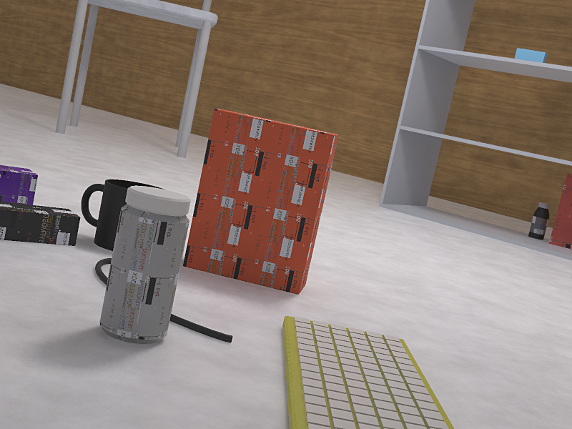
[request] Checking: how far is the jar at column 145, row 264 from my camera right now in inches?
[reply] 27.3 inches
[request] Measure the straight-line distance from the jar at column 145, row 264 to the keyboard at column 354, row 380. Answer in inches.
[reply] 8.0 inches
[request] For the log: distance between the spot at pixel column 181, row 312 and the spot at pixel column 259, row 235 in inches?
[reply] 8.7 inches
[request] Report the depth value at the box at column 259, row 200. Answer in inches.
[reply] 40.3 inches
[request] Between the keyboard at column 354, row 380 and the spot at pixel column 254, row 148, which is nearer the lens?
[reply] the keyboard at column 354, row 380
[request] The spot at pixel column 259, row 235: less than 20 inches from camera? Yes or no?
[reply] no
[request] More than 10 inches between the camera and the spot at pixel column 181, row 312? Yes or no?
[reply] yes
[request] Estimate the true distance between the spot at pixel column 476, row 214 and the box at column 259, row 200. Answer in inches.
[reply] 75.5 inches
